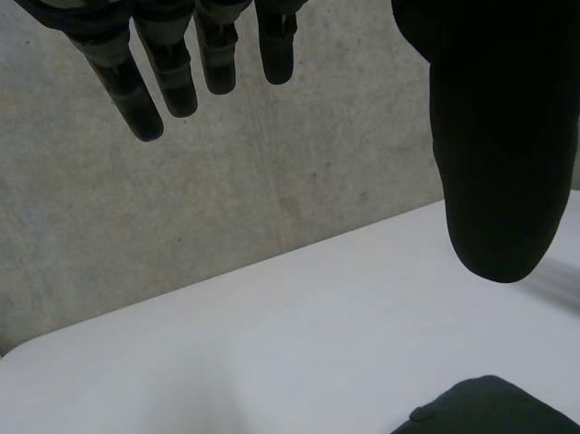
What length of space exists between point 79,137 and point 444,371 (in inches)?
25.66

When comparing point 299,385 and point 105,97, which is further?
point 105,97

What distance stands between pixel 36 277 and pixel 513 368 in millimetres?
747

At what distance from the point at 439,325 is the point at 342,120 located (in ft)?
1.527

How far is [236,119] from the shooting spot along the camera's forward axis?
69.6 cm

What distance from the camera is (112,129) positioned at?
0.626 m

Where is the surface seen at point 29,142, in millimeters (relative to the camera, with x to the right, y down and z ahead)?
(-428, -124, 589)

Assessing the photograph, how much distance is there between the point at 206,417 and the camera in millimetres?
433

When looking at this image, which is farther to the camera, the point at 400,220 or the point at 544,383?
the point at 400,220

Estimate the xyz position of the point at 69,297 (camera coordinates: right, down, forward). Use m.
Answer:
(-0.413, 0.151, 0.670)

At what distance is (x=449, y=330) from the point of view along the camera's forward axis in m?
0.468

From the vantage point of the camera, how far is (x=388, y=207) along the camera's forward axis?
2.859ft

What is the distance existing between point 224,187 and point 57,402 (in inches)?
17.14

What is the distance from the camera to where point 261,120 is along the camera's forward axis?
0.713m

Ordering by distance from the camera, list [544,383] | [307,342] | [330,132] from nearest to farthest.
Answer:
1. [544,383]
2. [307,342]
3. [330,132]

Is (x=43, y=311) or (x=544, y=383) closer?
(x=544, y=383)

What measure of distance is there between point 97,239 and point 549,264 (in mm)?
762

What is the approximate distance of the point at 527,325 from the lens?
1.456 ft

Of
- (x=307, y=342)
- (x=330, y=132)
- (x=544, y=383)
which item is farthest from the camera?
(x=330, y=132)

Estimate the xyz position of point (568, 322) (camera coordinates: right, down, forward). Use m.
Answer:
(0.337, 0.128, 0.434)

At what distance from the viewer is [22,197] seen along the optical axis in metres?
0.605

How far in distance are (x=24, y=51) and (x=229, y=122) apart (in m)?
0.336

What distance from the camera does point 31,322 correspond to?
65.7cm
